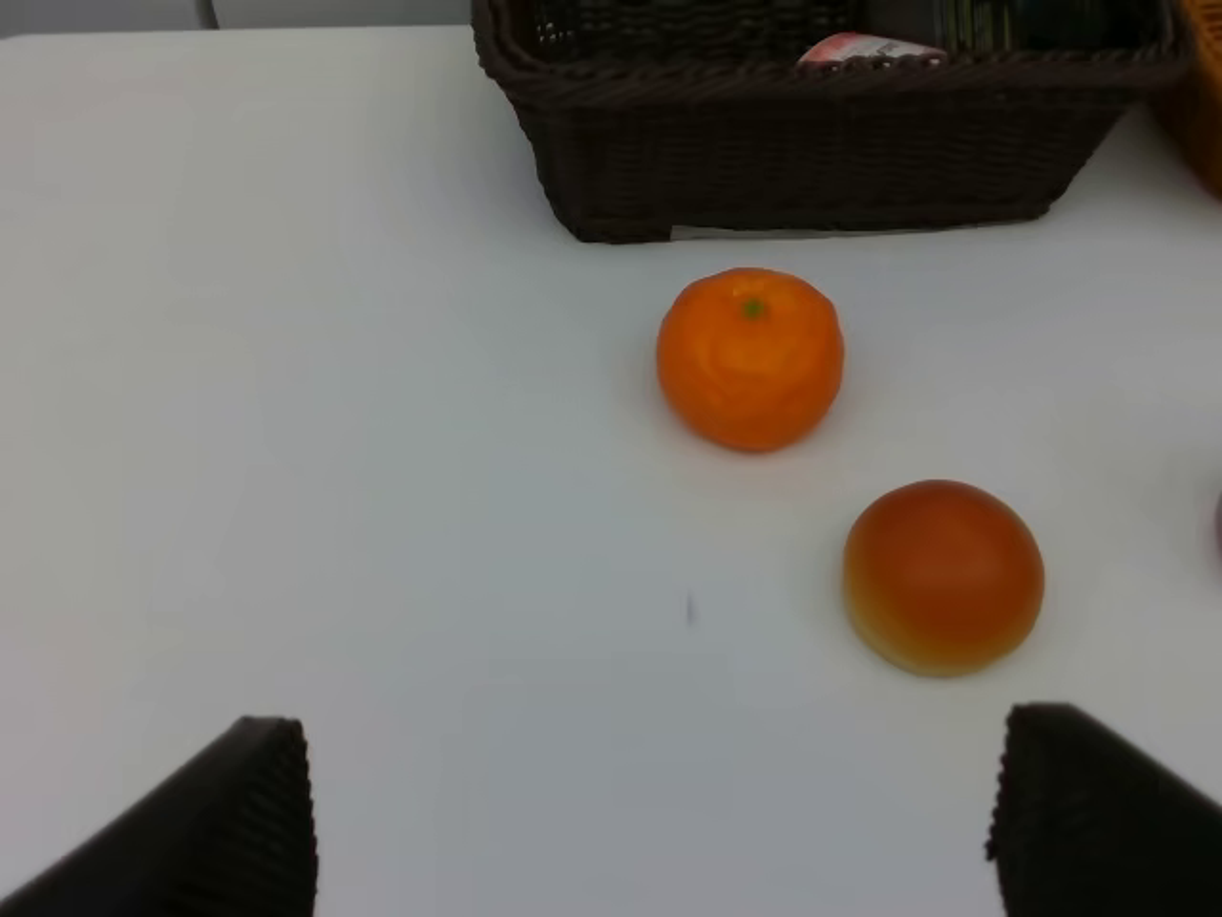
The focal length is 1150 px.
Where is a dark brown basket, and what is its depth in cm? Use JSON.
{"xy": [823, 165], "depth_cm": 46.8}
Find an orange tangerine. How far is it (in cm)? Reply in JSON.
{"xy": [747, 360], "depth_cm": 41.2}
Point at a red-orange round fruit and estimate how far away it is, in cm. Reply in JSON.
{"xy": [942, 577], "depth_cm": 35.6}
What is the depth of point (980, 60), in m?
0.430
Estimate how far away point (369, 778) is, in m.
0.357
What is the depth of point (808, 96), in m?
0.431
